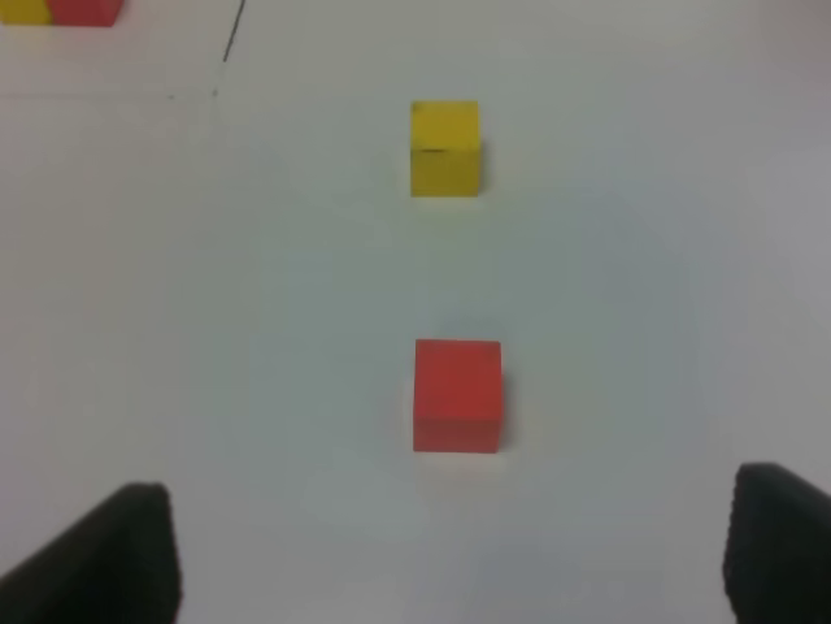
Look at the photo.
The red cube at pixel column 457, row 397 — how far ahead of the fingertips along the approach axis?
around 8.4 inches
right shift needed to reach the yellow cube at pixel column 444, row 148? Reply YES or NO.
YES
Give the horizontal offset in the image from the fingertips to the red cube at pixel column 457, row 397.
right by 0.9 inches
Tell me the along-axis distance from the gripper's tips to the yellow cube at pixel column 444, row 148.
around 13.8 inches
